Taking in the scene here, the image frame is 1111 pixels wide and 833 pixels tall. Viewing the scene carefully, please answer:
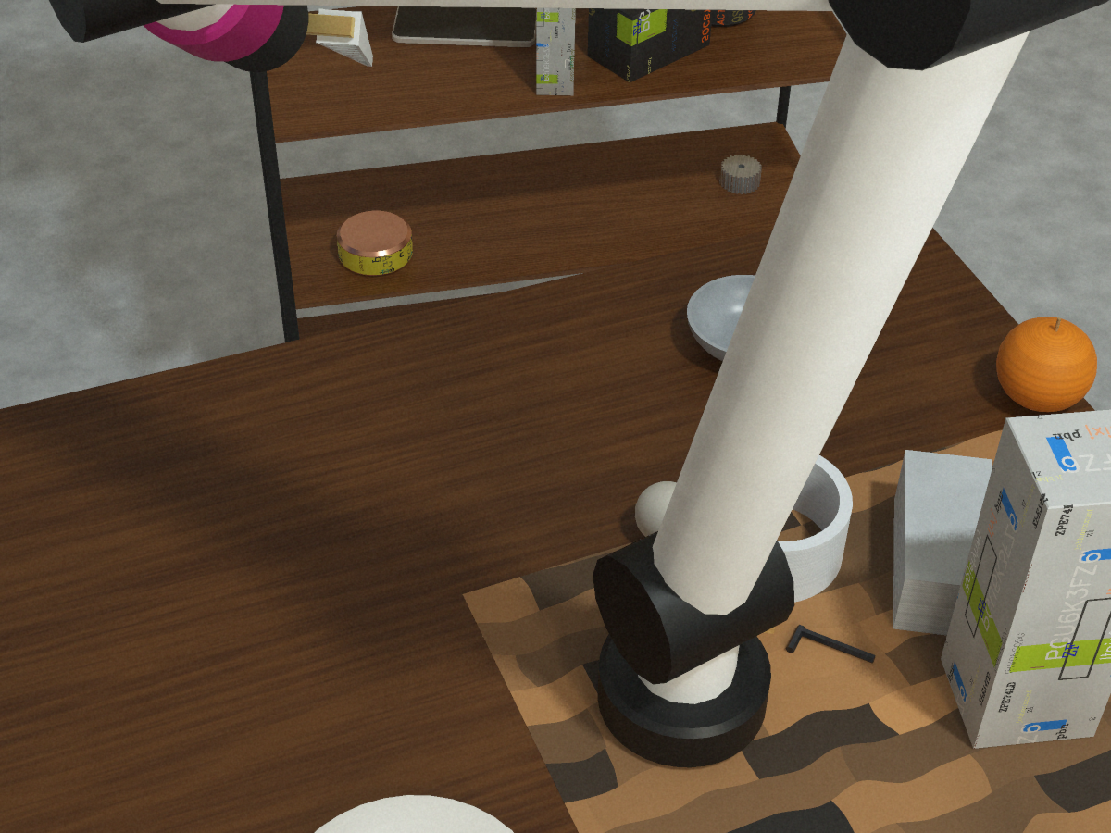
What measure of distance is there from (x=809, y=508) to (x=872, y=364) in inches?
6.31

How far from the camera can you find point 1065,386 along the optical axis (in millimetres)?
1116

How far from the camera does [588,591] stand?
103.3 cm

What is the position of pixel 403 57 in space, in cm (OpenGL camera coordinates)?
(-16.6, 39.1, -184.0)

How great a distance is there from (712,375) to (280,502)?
31.2 cm

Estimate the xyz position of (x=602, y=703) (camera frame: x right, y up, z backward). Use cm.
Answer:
(2.6, -16.2, -95.4)

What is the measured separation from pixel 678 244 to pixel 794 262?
1.322 metres

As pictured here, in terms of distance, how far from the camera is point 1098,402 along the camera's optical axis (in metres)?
2.445

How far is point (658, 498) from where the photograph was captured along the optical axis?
3.405ft

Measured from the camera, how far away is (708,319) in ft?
3.959

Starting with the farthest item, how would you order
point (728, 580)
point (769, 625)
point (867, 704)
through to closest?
point (867, 704) → point (769, 625) → point (728, 580)

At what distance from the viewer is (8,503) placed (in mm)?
1081

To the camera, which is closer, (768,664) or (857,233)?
(857,233)

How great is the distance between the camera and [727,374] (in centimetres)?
73.5

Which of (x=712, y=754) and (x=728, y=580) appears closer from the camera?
(x=728, y=580)

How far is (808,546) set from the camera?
998mm

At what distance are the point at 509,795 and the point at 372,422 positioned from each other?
1.017 ft
